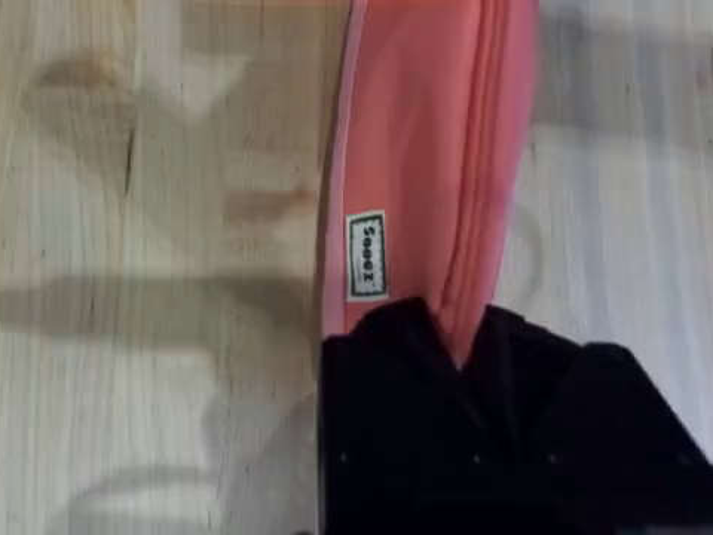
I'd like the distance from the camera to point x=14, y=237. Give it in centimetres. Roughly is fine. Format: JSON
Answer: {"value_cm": 23}
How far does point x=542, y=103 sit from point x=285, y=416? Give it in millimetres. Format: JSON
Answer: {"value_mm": 221}
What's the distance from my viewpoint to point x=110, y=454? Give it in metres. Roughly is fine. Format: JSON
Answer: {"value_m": 0.23}
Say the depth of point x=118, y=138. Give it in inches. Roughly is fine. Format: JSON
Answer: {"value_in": 10}
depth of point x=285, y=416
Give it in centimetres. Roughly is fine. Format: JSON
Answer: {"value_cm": 25}
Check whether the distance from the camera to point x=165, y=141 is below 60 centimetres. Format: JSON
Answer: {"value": true}
